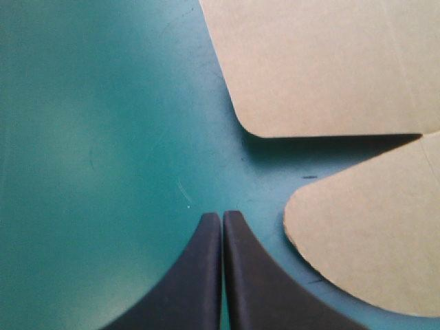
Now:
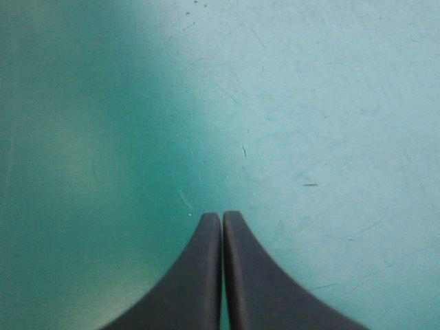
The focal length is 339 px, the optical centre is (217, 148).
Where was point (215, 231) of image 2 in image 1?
on the gripper
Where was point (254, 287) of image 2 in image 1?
on the gripper
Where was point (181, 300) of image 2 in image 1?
on the gripper
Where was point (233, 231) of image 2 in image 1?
on the gripper
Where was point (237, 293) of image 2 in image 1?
on the gripper
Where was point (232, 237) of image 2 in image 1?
on the gripper
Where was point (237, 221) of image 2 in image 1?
on the gripper
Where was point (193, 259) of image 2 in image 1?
on the gripper
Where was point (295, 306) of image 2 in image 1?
on the gripper
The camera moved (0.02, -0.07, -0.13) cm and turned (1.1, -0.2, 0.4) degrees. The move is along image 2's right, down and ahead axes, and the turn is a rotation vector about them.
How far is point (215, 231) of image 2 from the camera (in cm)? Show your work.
Match in image 1: it moves with the camera, so can't triangulate
Depth: about 10.0 cm
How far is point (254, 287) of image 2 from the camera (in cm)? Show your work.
Match in image 1: it moves with the camera, so can't triangulate
Depth: about 7.2 cm
